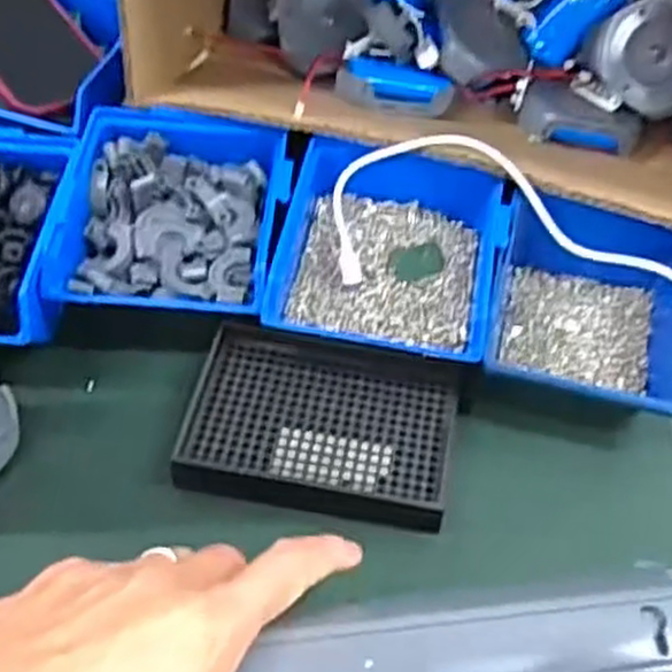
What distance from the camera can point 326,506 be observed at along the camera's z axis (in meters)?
0.44

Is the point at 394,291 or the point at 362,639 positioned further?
the point at 394,291

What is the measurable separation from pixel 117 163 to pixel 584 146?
0.30 m

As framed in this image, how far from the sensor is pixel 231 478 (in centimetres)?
43.6

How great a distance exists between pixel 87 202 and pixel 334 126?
0.15m

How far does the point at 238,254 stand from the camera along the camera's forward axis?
493 mm

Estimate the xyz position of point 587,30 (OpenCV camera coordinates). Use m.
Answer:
(0.166, -0.202, 0.557)

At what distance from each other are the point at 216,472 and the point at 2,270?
0.16 meters

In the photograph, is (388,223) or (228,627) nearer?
(228,627)

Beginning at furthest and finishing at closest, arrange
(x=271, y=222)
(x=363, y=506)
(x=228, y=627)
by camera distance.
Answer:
(x=271, y=222)
(x=363, y=506)
(x=228, y=627)

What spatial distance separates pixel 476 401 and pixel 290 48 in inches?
11.06

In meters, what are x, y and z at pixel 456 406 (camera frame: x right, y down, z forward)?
(0.064, 0.037, 0.458)

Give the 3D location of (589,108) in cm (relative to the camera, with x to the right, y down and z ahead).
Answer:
(17.0, -15.3, 56.7)

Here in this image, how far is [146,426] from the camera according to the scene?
1.588 feet

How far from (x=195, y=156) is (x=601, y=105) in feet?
0.88

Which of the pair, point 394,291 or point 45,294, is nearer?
point 45,294

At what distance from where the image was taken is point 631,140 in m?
0.56

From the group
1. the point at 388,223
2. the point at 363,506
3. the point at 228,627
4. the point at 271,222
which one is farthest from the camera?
the point at 388,223

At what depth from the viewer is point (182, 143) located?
52.9 cm

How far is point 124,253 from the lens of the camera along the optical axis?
0.50 m

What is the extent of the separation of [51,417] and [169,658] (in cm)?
21.7

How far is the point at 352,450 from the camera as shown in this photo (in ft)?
1.47

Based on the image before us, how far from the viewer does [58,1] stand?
0.61m
